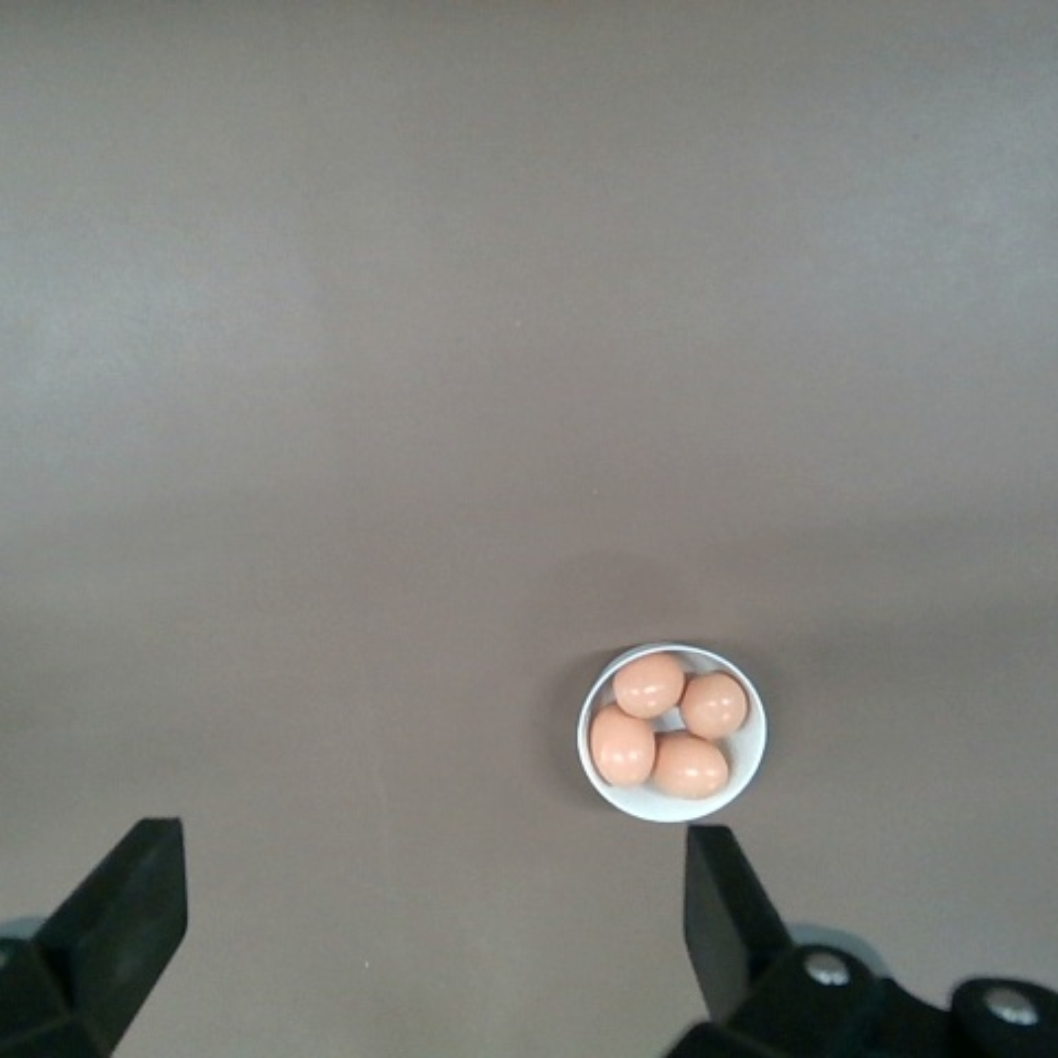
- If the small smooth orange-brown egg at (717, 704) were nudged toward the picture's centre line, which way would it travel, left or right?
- Left
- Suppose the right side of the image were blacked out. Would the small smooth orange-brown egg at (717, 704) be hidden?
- Yes
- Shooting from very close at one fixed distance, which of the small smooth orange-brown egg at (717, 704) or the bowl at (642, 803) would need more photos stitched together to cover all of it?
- The bowl
